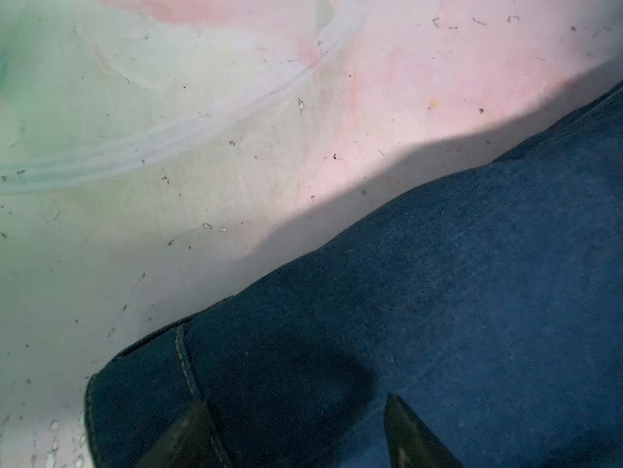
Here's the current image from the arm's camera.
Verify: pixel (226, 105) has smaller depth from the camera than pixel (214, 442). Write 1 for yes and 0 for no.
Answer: 0
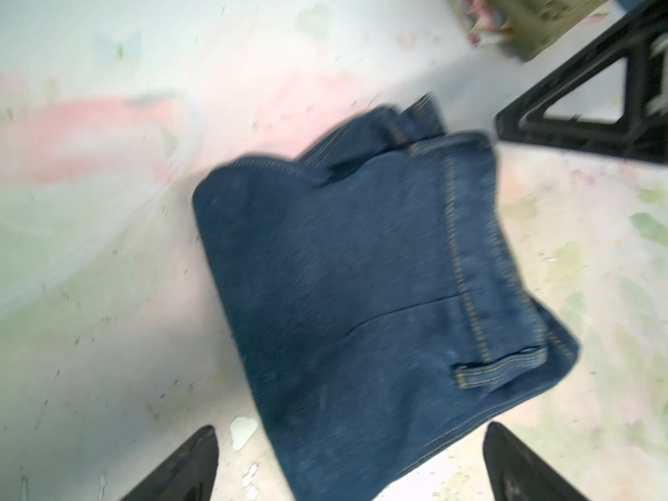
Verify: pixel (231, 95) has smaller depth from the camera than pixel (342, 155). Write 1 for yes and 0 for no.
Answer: 0
